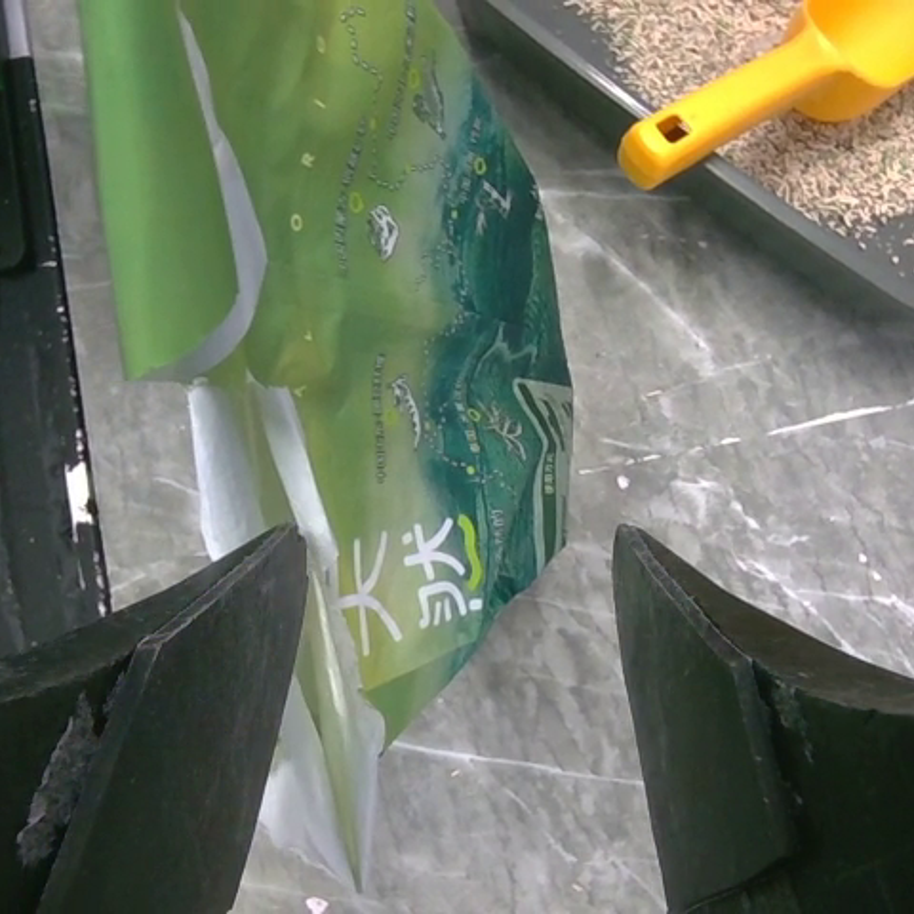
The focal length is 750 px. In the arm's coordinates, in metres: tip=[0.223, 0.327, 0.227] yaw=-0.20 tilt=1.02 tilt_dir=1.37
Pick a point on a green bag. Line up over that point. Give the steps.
Green bag: pixel (322, 204)
Spot straight below the gripper: (468, 552)
Gap right in the picture ≈ -0.031 m
Gap up in the picture ≈ 0.077 m
Picture right, in the arm's axes = (cos(yaw), sin(yaw)) = (cos(-0.20), sin(-0.20)) = (0.980, -0.199)
Picture up, in the arm's axes = (-sin(yaw), cos(yaw)) = (0.199, 0.980)
Move = gap right × picture right + gap up × picture up = -0.031 × (0.980, -0.199) + 0.077 × (0.199, 0.980) = (-0.015, 0.082) m
Goal = tip + move = (0.223, 0.327) + (-0.015, 0.082) = (0.208, 0.409) m
Distance to move = √((-0.015)² + 0.082²) = 0.083 m
Lined up before the move (within 0.02 m)? 0.083 ≥ 0.02, so no
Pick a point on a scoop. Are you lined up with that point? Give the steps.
Scoop: pixel (852, 52)
Spot straight below the gripper: (468, 552)
Gap right in the picture ≈ 0.168 m
Gap up in the picture ≈ 0.221 m
Picture right, in the arm's axes = (cos(yaw), sin(yaw)) = (cos(-0.20), sin(-0.20)) = (0.980, -0.199)
Picture up, in the arm's axes = (-sin(yaw), cos(yaw)) = (0.199, 0.980)
Move = gap right × picture right + gap up × picture up = 0.168 × (0.980, -0.199) + 0.221 × (0.199, 0.980) = (0.209, 0.183) m
Goal = tip + move = (0.223, 0.327) + (0.209, 0.183) = (0.432, 0.510) m
Distance to move = √(0.209² + 0.183²) = 0.278 m
Lined up (within 0.02 m)? 0.278 ≥ 0.02, so no
